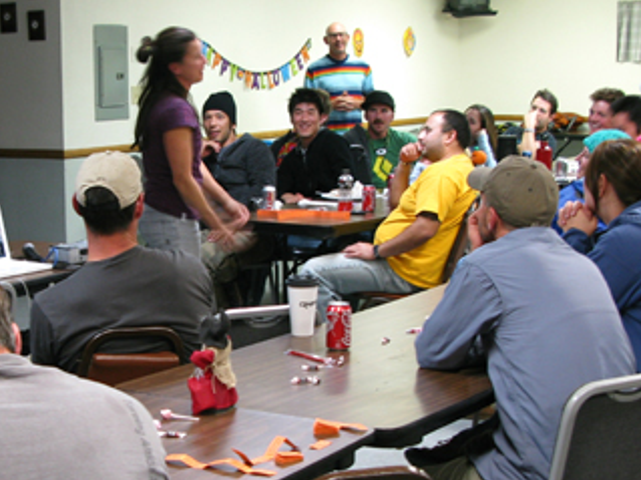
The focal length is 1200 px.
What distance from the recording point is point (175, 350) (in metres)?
3.08

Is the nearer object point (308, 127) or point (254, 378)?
point (254, 378)

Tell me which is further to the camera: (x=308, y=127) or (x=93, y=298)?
(x=308, y=127)

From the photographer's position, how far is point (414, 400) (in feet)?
9.31

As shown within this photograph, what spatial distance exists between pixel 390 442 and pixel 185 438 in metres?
0.45

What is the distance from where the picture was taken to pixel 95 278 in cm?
299

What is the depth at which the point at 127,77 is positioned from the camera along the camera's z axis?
8.75 meters

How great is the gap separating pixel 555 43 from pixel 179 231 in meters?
8.85

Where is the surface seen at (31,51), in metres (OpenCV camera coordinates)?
(-2.02, -1.32, 8.34)

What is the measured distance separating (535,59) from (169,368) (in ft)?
35.6

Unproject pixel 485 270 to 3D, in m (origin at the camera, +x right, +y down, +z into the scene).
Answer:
(0.39, 0.07, 2.93)

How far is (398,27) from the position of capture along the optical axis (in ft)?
39.9

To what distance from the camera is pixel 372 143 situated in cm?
799

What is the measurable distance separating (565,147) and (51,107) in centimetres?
515

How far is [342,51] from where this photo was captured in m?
8.50

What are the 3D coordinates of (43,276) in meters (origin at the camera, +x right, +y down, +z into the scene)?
(-1.09, 0.14, 4.65)

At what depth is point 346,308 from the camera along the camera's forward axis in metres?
3.34

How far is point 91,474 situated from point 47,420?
0.31 feet

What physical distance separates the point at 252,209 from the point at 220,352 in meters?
4.16

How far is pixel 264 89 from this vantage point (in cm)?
1015

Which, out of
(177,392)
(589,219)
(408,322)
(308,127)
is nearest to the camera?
(177,392)

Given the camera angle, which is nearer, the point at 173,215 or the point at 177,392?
the point at 177,392

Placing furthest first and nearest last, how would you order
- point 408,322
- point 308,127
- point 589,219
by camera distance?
point 308,127
point 589,219
point 408,322
